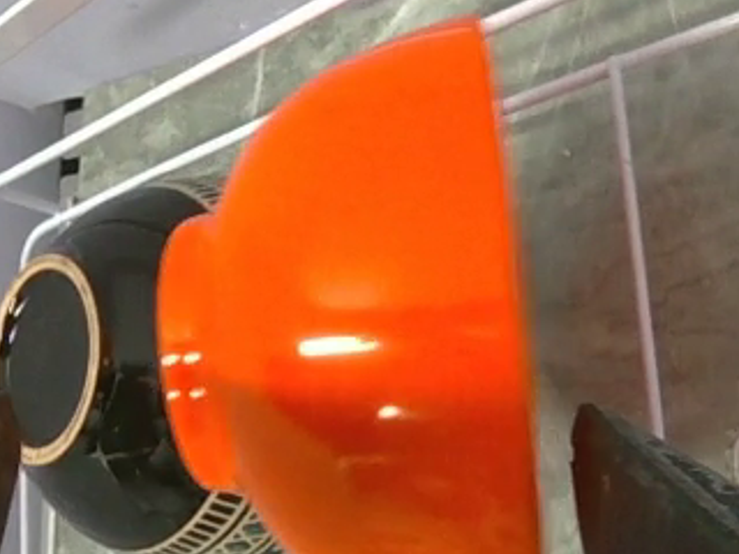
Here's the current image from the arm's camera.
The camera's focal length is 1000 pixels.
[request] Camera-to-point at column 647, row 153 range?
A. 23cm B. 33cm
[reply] A
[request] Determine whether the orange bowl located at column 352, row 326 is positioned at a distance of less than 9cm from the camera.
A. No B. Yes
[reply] A
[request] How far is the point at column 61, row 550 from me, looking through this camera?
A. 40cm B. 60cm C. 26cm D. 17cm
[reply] A
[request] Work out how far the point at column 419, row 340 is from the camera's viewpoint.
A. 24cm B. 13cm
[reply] B
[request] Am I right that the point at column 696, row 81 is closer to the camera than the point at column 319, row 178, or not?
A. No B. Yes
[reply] A
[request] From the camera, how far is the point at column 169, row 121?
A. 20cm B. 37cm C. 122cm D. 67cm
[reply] B
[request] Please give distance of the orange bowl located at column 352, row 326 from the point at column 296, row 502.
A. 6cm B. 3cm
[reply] B
